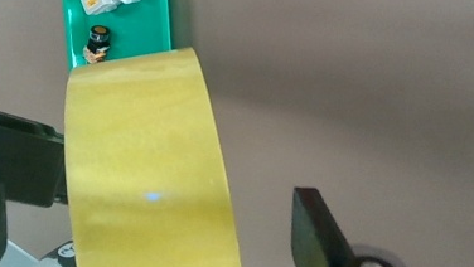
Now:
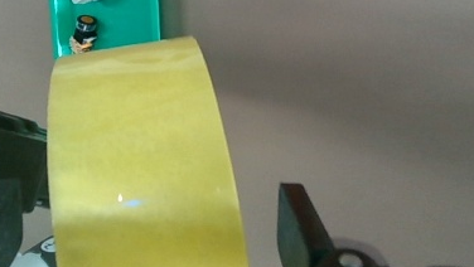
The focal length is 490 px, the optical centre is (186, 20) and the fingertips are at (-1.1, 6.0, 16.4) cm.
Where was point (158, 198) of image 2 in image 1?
[159, 189]
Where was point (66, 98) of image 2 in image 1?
[80, 104]
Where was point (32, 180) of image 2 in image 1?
[50, 178]
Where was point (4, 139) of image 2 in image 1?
[26, 141]
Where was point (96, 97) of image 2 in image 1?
[107, 103]
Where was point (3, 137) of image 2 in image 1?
[25, 140]
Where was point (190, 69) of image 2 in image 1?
[189, 78]
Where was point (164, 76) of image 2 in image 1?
[166, 83]
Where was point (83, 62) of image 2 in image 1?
[96, 71]
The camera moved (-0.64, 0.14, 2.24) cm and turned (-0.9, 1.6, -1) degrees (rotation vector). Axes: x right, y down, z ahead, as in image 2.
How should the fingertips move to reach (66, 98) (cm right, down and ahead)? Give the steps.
Same point in image 1: (80, 104)
Lens distortion: small
With the camera's turn undone = (80, 104) rotated by (0.9, -1.6, 1) degrees = (64, 95)
Shift in y = 95 - 98 = -3 px, too small to triangulate
Depth by eye ≈ 14.8 cm
Right of the camera = (x - centre x) × depth / focal length = (66 - 186) × 14.8 / 490 = -3.6 cm
Down from the camera = (y - centre y) × depth / focal length = (98 - 20) × 14.8 / 490 = 2.4 cm
From the fingertips = (right, down, depth) - fingertips = (-3.6, 2.4, 14.8) - (-1.1, 6.0, 16.4) = (-2.5, -3.6, -1.6) cm
Would closing now pinch that exact spot? no
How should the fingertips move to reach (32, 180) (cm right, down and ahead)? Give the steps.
Same point in image 1: (50, 178)
Lens distortion: small
With the camera's turn undone = (50, 178) rotated by (0.9, -1.6, 1) degrees = (33, 168)
Shift in y = 168 - 180 = -12 px
Pixels from centre = 168 - 20 = 148 px
Depth = (focal length × move down - pixels from centre × move ahead) / shift = (490 × 0.14 - 148 × 2.24) / (-12) = (68.6 - 331.52) / (-12) = -262.92 / (-12) = 21.9 cm
Right of the camera = (x - centre x) × depth / focal length = (32 - 186) × 21.9 / 490 = -6.9 cm
Down from the camera = (y - centre y) × depth / focal length = (180 - 20) × 21.9 / 490 = 7.2 cm
From the fingertips = (right, down, depth) - fingertips = (-6.9, 7.2, 21.9) - (-1.1, 6.0, 16.4) = (-5.8, 1.2, 5.5) cm
Would closing now pinch that exact spot? no
